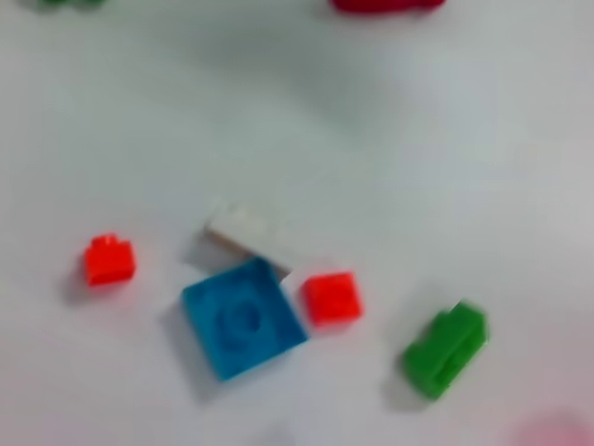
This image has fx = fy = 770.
The camera sees the green block at (455, 335) at a depth of 25.4 cm.
The real-world length of the green block at (455, 335) comes to approximately 3.3 cm.
As the crow flies, the blue block at (245, 322) to the green block at (455, 335) is 6.9 cm.
The estimated depth of the blue block at (245, 322) from the camera is 25.3 cm.
